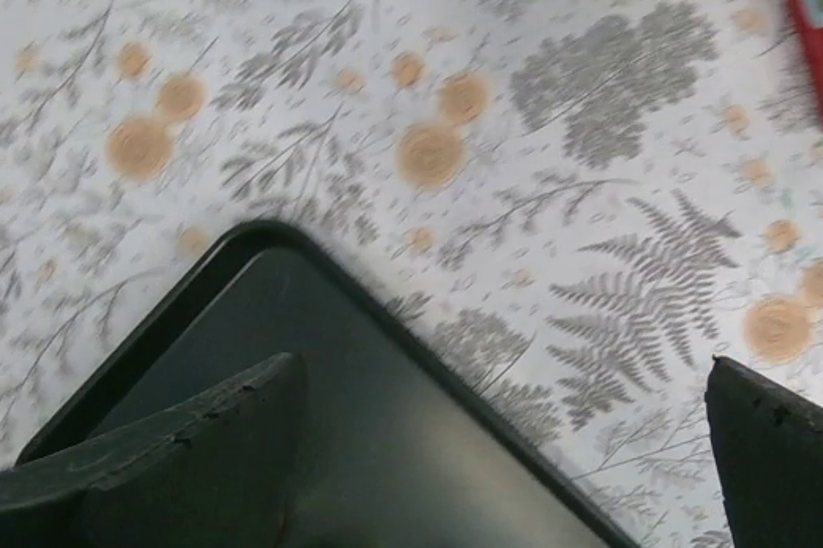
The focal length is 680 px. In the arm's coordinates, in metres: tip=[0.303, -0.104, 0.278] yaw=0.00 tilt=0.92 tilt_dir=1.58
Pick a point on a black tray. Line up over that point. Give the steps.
Black tray: pixel (432, 509)
Going straight down, the gripper lands at: (514, 337)
Offset right in the picture: about -0.051 m
Offset up in the picture: about -0.105 m
Picture right, in the arm's axes = (cos(yaw), sin(yaw)) = (cos(0.00), sin(0.00)) = (1.000, 0.000)
Picture up, in the arm's axes = (-sin(yaw), cos(yaw)) = (0.000, 1.000)
Move = offset right * picture right + offset up * picture up = -0.051 * (1.000, 0.000) + (-0.105) * (0.000, 1.000) = (-0.051, -0.105) m
Target = tip + move = (0.303, -0.104) + (-0.051, -0.105) = (0.252, -0.209) m
Distance to move = sqrt((-0.051)^2 + (-0.105)^2) = 0.117 m
Lined up already (within 0.02 m)? 0.117 >= 0.02, so no
